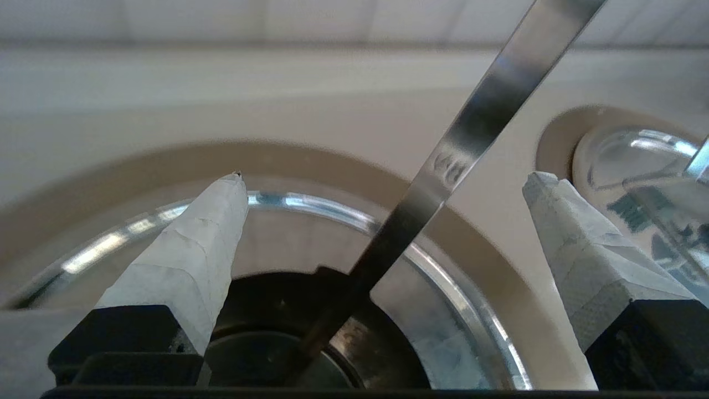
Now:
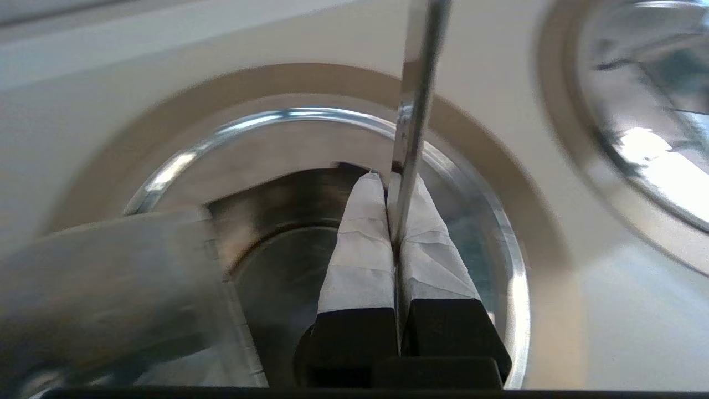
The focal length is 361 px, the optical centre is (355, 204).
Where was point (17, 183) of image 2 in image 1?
out of view
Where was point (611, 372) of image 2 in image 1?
out of view
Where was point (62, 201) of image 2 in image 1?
out of view
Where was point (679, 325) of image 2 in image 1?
out of view
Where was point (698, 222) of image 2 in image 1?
out of view
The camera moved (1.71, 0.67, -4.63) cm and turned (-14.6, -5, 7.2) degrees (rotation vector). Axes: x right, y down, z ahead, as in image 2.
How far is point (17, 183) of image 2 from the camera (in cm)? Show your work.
In image 1: out of view, so can't triangulate
Estimated depth ≈ 21.8 cm
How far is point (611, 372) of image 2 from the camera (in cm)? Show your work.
In image 1: out of view, so can't triangulate
Estimated depth ≈ 20.8 cm
